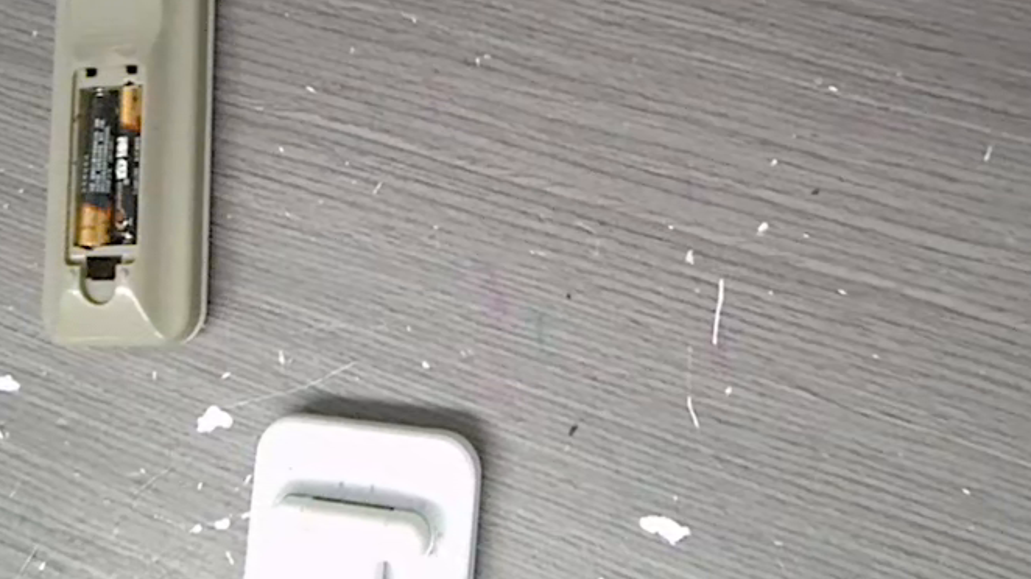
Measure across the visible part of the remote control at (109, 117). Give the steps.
Physical size ~ 4.9 cm
Edge pixels: (52, 115), (211, 121)
Size in pixels = sqrt((211 - 52)**2 + (121 - 115)**2) = 159 px
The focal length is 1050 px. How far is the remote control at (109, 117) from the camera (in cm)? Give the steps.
Distance = focal length * physical size / size in pixels = 1050 * 4.9 / 159 = 32.4 cm
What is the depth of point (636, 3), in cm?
30.8
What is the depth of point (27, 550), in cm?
32.5
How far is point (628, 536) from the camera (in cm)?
28.8
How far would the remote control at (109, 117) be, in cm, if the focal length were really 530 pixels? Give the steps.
Distance = focal length * physical size / size in pixels = 530 * 4.9 / 159 = 16.3 cm
